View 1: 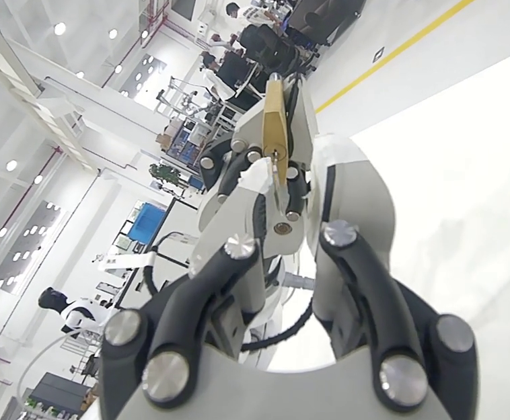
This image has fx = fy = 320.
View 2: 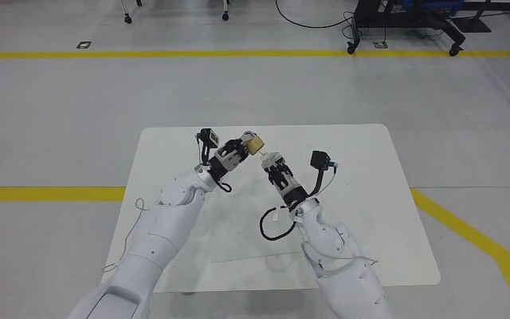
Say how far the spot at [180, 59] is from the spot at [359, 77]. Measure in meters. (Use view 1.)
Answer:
4.40
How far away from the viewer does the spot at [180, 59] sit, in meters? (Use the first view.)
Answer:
5.84
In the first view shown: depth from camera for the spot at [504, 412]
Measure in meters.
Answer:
0.24
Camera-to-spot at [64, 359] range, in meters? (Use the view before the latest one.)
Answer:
5.73
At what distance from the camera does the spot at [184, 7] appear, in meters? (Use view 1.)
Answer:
5.78
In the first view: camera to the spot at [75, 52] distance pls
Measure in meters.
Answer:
5.06
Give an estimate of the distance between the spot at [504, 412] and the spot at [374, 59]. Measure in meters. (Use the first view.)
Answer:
2.71
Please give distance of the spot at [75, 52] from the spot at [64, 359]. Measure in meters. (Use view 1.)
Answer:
5.09
